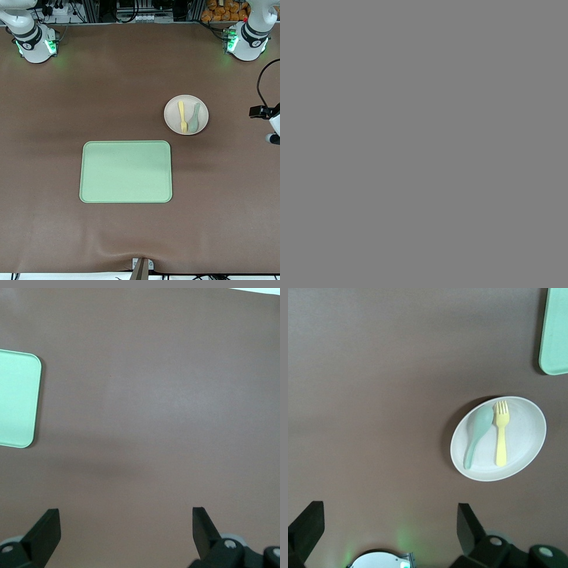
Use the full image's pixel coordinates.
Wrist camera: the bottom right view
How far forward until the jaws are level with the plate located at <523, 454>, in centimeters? 33.3 centimeters
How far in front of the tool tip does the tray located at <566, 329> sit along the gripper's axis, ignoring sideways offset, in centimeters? 24.1 centimeters
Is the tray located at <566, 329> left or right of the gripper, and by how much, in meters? right by 0.287 meters
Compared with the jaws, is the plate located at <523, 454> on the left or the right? right
